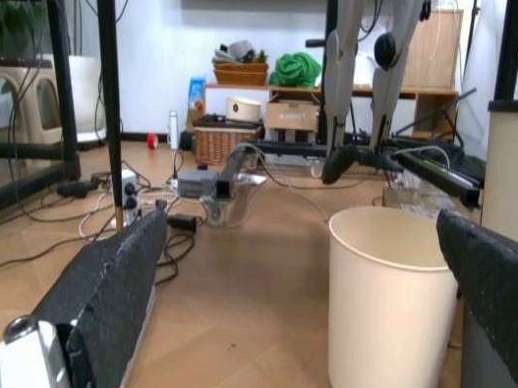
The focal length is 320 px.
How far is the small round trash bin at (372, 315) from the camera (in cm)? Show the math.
Physical size ≈ 18.8 cm
Opposite edges: (329, 315), (452, 316)
Size in the image = sqrt((452 - 329)^2 + (316 - 315)^2) = 123 px
Depth = focal length * physical size / size in the image = 320 * 18.8 / 123 = 48.9 cm
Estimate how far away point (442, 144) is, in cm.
202.2
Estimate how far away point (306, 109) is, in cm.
203.5
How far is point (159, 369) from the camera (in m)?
0.641
